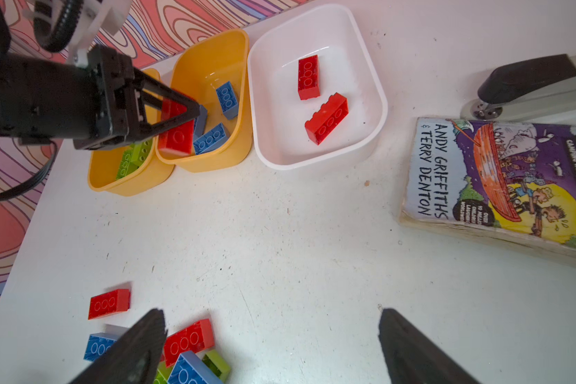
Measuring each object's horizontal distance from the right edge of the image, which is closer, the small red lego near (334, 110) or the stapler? the stapler
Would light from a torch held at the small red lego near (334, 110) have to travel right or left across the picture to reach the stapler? right
